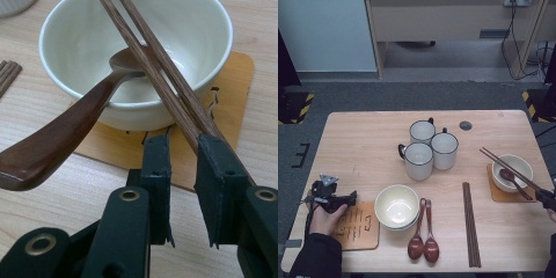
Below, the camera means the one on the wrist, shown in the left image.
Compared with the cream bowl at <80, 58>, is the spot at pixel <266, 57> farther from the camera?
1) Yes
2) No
1
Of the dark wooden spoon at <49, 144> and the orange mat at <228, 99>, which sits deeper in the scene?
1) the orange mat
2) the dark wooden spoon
1
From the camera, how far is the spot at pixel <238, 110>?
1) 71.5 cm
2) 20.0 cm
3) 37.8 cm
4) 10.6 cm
2
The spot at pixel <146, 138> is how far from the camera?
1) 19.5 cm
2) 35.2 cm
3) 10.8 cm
1
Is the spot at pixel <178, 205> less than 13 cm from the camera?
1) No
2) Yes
1
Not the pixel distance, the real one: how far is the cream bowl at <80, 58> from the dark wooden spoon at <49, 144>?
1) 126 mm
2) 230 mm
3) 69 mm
1
